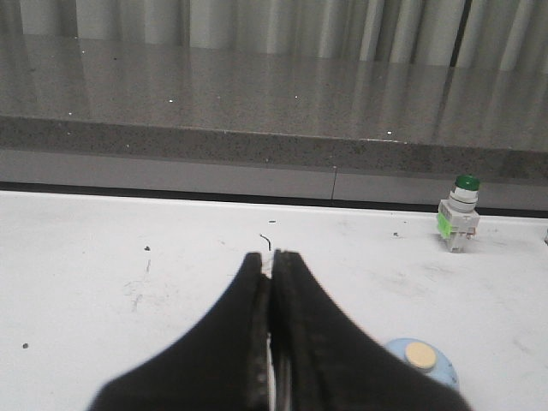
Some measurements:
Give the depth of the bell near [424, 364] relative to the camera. 281 mm
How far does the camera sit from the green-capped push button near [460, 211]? 453 mm
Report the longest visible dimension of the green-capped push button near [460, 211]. 84 mm
